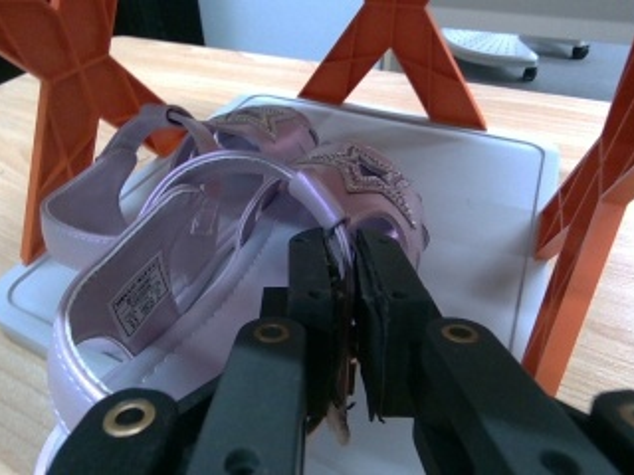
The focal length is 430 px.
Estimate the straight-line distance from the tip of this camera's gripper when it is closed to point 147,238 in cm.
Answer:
6.4

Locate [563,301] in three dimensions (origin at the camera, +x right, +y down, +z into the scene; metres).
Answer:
(0.072, 0.019, 0.128)

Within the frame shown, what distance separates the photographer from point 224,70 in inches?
16.57

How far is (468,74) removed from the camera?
1695 mm

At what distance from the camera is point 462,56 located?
5.672 feet

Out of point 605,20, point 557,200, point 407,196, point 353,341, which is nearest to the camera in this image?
point 353,341

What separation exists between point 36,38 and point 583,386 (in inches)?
10.85

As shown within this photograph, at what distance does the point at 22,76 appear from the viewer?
430 millimetres

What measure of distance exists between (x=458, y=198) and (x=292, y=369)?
0.677ft

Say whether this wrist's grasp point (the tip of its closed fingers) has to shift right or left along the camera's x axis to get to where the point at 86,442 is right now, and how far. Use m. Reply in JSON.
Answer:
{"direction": "left", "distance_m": 0.033}

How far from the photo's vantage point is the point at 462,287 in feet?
0.656

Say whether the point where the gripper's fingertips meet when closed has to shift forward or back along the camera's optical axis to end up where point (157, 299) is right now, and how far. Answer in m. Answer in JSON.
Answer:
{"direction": "forward", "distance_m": 0.043}

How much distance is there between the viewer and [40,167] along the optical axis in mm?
205

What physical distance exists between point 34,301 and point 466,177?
241 millimetres

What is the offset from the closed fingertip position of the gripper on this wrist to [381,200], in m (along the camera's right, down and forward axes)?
(0.017, -0.019, 0.038)

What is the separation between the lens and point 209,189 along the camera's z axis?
0.164 m

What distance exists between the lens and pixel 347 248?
0.109 metres

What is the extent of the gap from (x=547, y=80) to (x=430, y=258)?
67.29 inches

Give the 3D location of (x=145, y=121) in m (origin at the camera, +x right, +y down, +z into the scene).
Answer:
(-0.072, -0.049, 0.179)

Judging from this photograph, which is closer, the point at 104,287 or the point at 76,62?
the point at 104,287

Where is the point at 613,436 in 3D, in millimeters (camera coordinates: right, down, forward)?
(37, 25, 54)

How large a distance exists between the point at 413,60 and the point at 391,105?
65 millimetres

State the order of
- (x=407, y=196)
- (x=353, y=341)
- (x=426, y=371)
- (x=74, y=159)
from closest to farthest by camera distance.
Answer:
(x=426, y=371) < (x=353, y=341) < (x=407, y=196) < (x=74, y=159)

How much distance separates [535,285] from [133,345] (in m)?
0.170

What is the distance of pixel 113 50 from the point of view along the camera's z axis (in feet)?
1.557

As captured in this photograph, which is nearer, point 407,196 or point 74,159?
point 407,196

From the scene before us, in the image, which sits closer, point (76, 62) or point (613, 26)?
point (76, 62)
